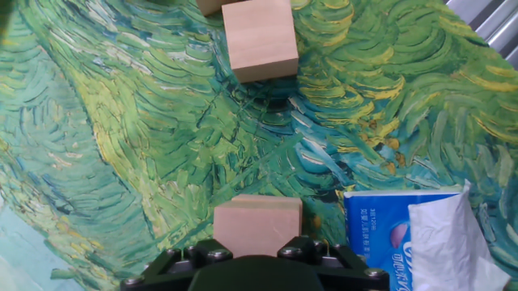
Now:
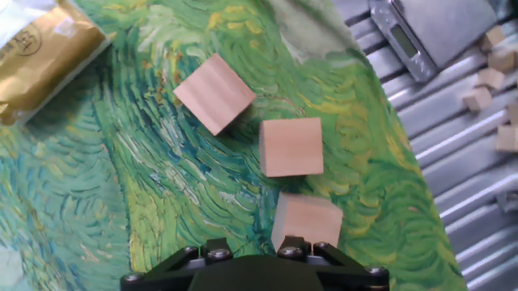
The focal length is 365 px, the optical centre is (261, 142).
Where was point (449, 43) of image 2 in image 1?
out of view
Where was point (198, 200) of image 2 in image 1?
[149, 69]
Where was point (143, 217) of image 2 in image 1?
[100, 105]
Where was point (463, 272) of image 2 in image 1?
[492, 43]
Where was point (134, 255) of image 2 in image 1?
[102, 146]
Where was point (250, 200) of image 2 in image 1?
[203, 50]
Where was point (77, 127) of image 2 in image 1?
[10, 37]
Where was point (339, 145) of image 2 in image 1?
out of view
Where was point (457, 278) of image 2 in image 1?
[487, 52]
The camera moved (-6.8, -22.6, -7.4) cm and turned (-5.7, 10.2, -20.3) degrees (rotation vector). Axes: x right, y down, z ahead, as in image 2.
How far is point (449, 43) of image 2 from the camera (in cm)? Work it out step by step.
Same point in image 1: out of view, so can't triangulate
Depth ≈ 43.1 cm
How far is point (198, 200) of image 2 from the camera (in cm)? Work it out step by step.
Same point in image 1: (149, 69)
Lens distortion: small
Without the rotation = (149, 69) rotated by (5.7, -10.2, 20.3) degrees = (113, -26)
Shift in y = -26 − 200 = -226 px
Pixels from centre = -26 − 142 = -168 px
Depth = (focal length × move down − pixels from centre × move ahead) / shift = (365 × (-22.6) − (-168) × (-7.4)) / (-226) = (-8249 − 1243.2) / (-226) = -9492.2 / (-226) = 42.0 cm
